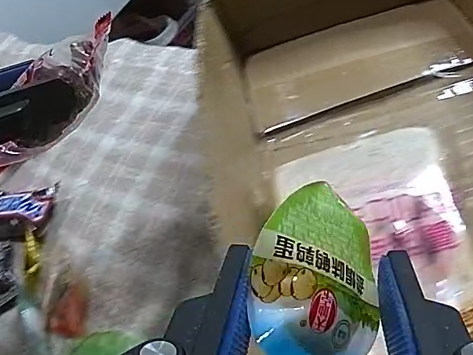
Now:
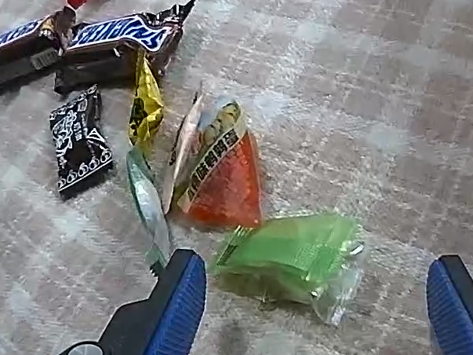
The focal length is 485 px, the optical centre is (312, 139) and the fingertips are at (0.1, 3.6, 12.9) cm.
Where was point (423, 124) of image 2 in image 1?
[186, 269]
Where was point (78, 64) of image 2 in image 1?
out of view
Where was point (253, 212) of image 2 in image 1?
[83, 329]
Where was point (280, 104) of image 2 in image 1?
[108, 257]
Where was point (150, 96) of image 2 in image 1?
[32, 254]
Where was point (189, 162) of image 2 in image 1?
[52, 299]
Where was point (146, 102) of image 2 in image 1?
[30, 258]
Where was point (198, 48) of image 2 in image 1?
[65, 214]
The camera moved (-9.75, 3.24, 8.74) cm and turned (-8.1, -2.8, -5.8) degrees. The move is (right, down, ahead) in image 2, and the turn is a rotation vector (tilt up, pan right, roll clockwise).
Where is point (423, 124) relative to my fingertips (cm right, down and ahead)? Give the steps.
Match in image 1: (186, 269)
Lens distortion: small
Without the rotation = (186, 269) rotated by (8.1, 2.8, 5.8) degrees = (205, 185)
Disparity in x = 205 − 423 = -218 px
Pixels from centre = 205 − 312 = -107 px
Depth = (focal length × move right − pixels from centre × move ahead) / disparity = (485 × (-9.75) − (-107) × 8.74) / (-218) = (-4728.75 − (-935.18)) / (-218) = -3793.57 / (-218) = 17.4 cm
Right of the camera = (x − centre x) × depth / focal length = (423 − 312) × 17.4 / 485 = 4.0 cm
Down from the camera = (y − centre y) × depth / focal length = (124 − 139) × 17.4 / 485 = -0.5 cm
Offset = (right, down, depth) − fingertips = (4.0, -0.5, 17.4) − (0.1, 3.6, 12.9) = (3.9, -4.1, 4.5) cm
Would the fingertips close on that exact spot? no
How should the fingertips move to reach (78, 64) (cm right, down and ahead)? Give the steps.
Match in image 1: out of view, so can't triangulate
Depth ≈ 20.2 cm
Right of the camera ≈ -10.7 cm
Down from the camera ≈ -3.4 cm
Offset = (right, down, depth) − fingertips = (-10.7, -3.4, 20.2) − (0.1, 3.6, 12.9) = (-10.8, -7.0, 7.3) cm
Would the fingertips close on that exact spot? no
